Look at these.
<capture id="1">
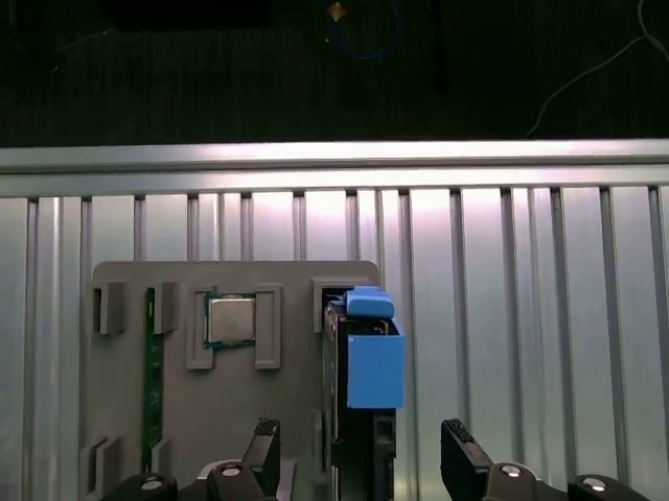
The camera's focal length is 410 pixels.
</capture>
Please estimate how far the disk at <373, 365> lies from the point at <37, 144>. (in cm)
Around 129.4 cm.

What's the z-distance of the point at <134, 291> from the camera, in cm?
Around 29.2 cm.

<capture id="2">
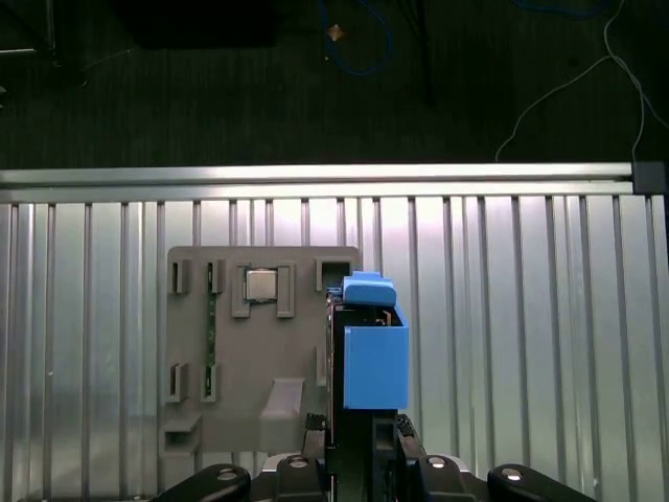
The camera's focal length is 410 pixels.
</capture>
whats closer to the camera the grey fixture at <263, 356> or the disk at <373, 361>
The disk.

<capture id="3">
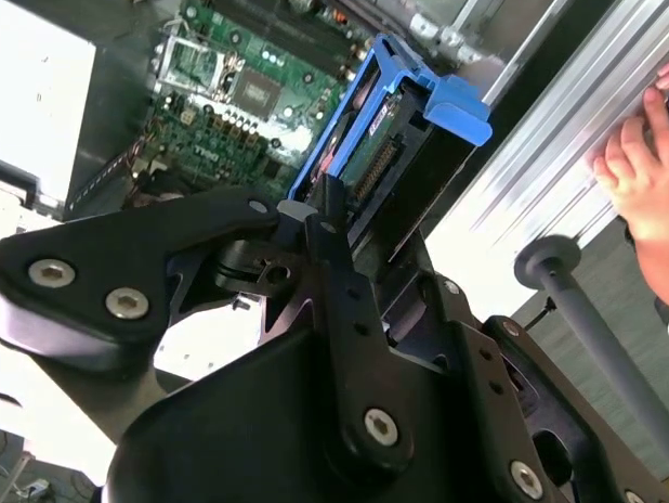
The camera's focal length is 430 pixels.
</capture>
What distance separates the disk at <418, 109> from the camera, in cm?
Around 12.3 cm.

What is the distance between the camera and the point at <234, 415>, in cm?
Around 6.3 cm.

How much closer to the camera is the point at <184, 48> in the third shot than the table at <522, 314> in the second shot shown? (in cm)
6.6 cm.

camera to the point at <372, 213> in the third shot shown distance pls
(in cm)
Around 13.6 cm.

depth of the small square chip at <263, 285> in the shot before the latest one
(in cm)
Around 43.4 cm.

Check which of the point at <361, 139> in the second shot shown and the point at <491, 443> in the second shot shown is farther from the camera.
The point at <361, 139> in the second shot shown.

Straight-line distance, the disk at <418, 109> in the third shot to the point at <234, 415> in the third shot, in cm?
Around 9.7 cm.

